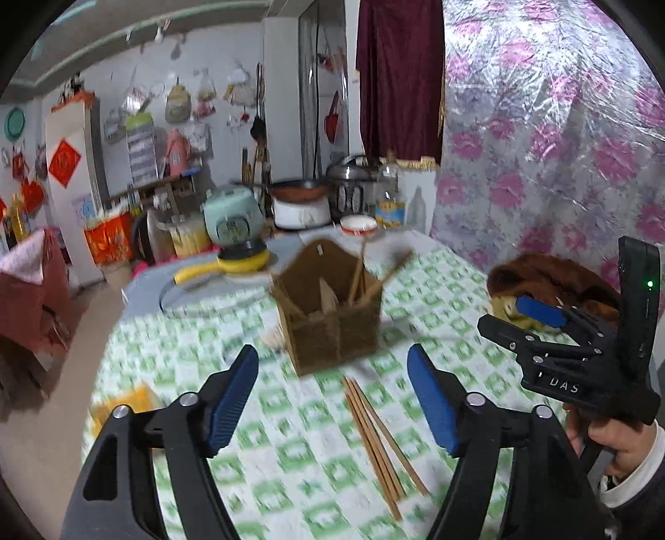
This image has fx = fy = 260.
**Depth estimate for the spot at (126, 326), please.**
47.2 cm

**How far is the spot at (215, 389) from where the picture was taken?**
8.2 cm

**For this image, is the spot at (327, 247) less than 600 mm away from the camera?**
yes

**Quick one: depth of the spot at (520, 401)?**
29.7 cm

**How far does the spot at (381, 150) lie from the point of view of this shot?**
104.7 cm

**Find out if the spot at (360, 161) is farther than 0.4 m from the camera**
yes

